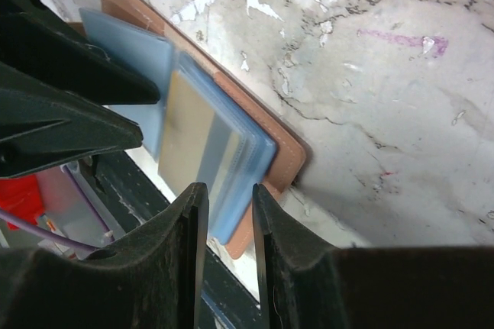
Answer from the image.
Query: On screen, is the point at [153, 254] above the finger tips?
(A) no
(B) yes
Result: (A)
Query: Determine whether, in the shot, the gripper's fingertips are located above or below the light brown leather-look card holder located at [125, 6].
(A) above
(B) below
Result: (B)
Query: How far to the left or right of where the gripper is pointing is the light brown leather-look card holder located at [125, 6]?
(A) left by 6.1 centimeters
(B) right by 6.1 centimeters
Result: (A)
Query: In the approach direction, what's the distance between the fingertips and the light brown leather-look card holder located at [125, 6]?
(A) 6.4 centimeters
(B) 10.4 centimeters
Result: (B)
